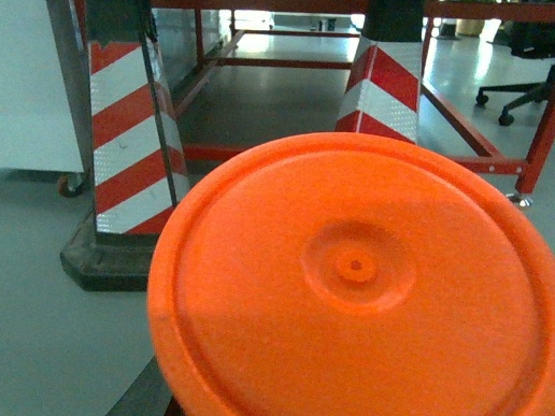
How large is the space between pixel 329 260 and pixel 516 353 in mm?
30

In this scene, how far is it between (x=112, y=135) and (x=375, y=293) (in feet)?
2.926

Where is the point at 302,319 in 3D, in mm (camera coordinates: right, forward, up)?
(4, 63, -16)

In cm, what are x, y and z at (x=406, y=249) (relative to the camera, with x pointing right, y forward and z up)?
(1.9, 6.4, -0.6)

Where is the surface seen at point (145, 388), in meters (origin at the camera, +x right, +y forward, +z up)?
(-0.022, 0.070, -0.030)

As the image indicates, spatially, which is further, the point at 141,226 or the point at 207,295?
the point at 141,226

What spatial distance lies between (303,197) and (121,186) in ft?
2.986

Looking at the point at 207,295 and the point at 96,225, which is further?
the point at 96,225

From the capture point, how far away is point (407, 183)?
0.066 metres

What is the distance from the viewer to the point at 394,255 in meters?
0.064

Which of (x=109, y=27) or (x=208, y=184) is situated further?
(x=109, y=27)

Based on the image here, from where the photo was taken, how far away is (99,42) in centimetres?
80.3

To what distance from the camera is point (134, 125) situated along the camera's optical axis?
0.865 meters

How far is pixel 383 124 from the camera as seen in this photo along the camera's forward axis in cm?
91.3

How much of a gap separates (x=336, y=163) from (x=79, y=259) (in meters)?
0.989

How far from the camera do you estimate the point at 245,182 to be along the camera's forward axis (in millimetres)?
66

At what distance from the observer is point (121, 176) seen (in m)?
0.902

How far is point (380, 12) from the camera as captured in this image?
84.6 cm

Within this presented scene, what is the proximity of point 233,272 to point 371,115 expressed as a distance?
88.7 cm

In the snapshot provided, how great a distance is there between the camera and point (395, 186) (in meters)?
0.065

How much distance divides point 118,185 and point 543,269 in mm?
926
